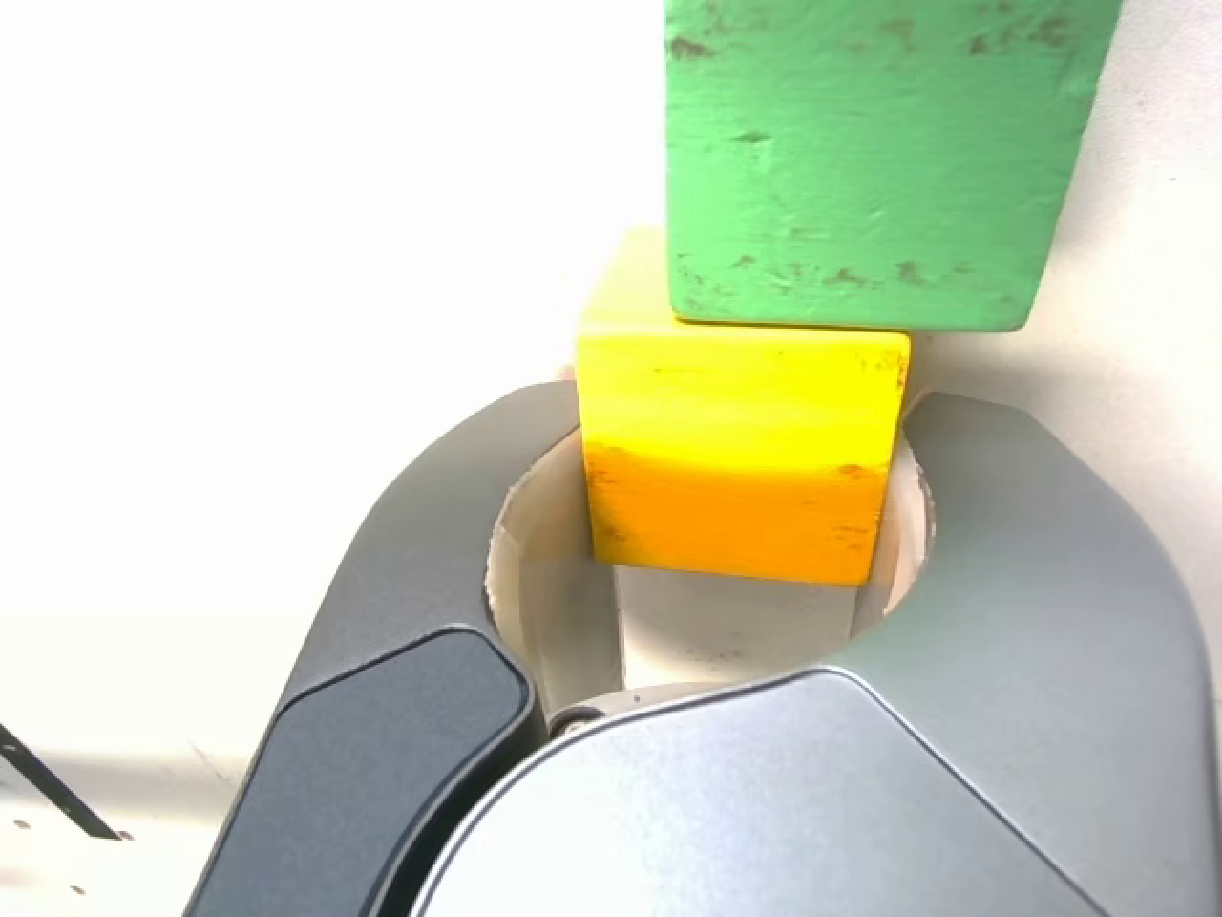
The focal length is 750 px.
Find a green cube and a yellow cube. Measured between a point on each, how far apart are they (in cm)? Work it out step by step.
Green cube: pixel (869, 165), depth ≈ 7.6 cm
Yellow cube: pixel (736, 459), depth ≈ 9.5 cm
Gap across the image ≈ 3.2 cm
Depth gap = 9.5 − 7.6 = 1.9 cm
Distance = √(gap across the image² + depth gap²) = √(3.2² + 1.9²) = 3.7 cm
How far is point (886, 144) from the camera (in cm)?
7.4
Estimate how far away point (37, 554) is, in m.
0.221
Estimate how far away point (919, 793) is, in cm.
5.4
